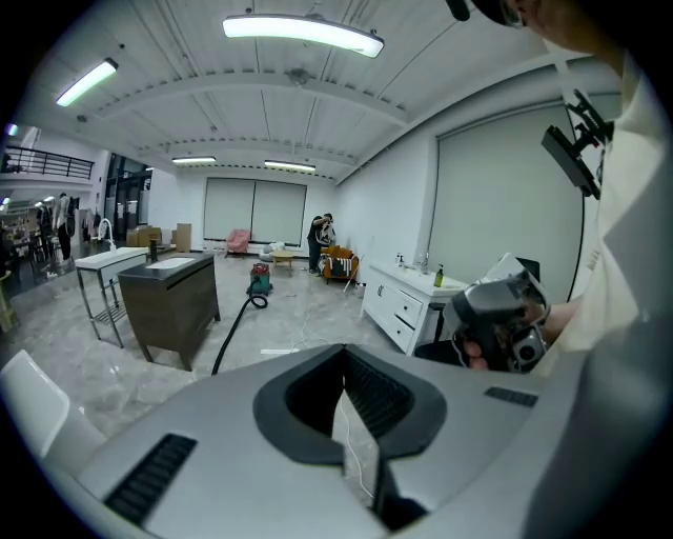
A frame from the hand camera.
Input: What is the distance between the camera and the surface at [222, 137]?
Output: 2.32m.
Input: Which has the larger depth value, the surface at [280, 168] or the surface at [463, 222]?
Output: The surface at [280, 168].
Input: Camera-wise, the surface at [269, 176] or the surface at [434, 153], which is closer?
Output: The surface at [434, 153].
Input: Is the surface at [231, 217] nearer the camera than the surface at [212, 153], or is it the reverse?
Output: The surface at [212, 153].
